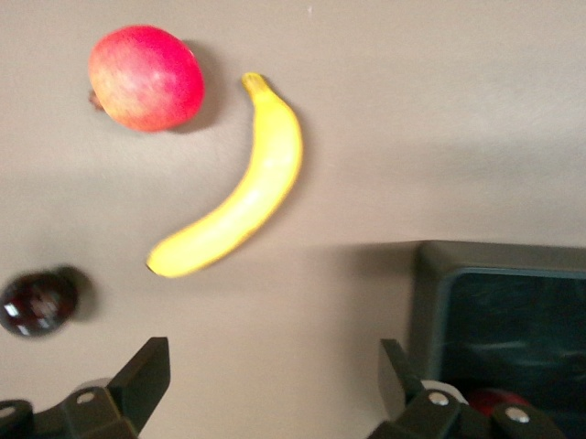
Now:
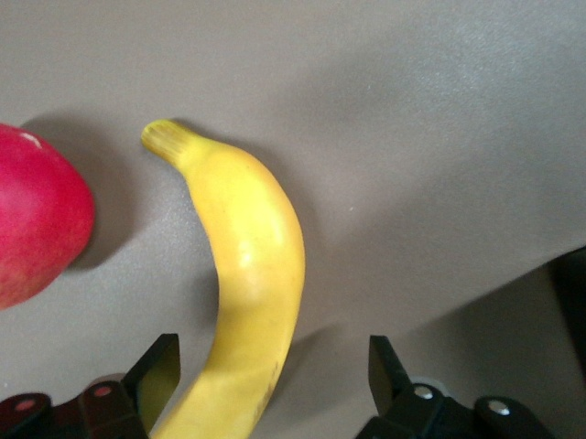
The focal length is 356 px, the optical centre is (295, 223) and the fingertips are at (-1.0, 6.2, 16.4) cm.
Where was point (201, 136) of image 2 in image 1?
[273, 92]
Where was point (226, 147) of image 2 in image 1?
[282, 103]
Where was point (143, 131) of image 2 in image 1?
[244, 74]
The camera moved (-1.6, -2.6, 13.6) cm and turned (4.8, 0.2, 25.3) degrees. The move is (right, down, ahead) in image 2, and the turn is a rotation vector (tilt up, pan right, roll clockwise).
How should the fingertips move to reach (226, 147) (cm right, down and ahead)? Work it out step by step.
In image 1: (282, 103)
Lens distortion: small
Corrected for the turn = (282, 103) rotated by (-4.8, -0.2, -25.3) degrees = (239, 151)
Parallax in x = 239 − 226 = 13 px
Pixels from centre = 239 − 295 = -56 px
Depth = (focal length × move right − pixels from centre × move ahead) ÷ parallax = (356 × (-1.6) − (-56) × 13.6) ÷ 13 = (-569.6 − (-761.6)) ÷ 13 = 192 ÷ 13 = 14.8 cm
Right of the camera = (x − centre x) × depth ÷ focal length = (226 − 295) × 14.8 ÷ 356 = -2.9 cm
Down from the camera = (y − centre y) × depth ÷ focal length = (147 − 223) × 14.8 ÷ 356 = -3.2 cm
From the fingertips = (right, down, depth) − fingertips = (-2.9, -3.2, 14.8) − (-1.0, 6.2, 16.4) = (-1.9, -9.4, -1.6) cm
Between the fingers? no
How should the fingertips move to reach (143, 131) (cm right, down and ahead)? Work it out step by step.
In image 1: (244, 74)
Lens distortion: small
Corrected for the turn = (244, 74) rotated by (-4.8, -0.2, -25.3) degrees = (193, 142)
Parallax in x = 193 − 143 = 50 px
Pixels from centre = 193 − 295 = -102 px
Depth = (focal length × move right − pixels from centre × move ahead) ÷ parallax = (356 × (-1.6) − (-102) × 13.6) ÷ 50 = (-569.6 − (-1387.2)) ÷ 50 = 817.6 ÷ 50 = 16.4 cm
Right of the camera = (x − centre x) × depth ÷ focal length = (143 − 295) × 16.4 ÷ 356 = -7.0 cm
Down from the camera = (y − centre y) × depth ÷ focal length = (131 − 223) × 16.4 ÷ 356 = -4.2 cm
From the fingertips = (right, down, depth) − fingertips = (-7.0, -4.2, 16.4) − (-1.0, 6.2, 16.4) = (-6.0, -10.4, 0.0) cm
Between the fingers? no
